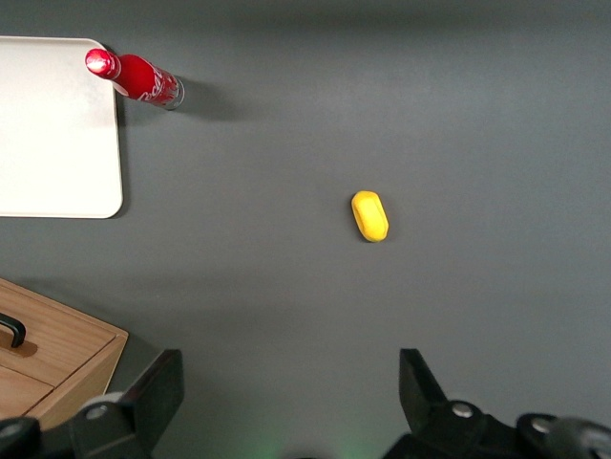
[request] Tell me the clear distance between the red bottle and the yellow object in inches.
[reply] 11.5
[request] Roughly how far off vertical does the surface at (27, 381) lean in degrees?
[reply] 0
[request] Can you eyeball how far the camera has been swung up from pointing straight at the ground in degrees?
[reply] 11
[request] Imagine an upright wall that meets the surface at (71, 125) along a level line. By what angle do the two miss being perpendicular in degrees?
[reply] 1
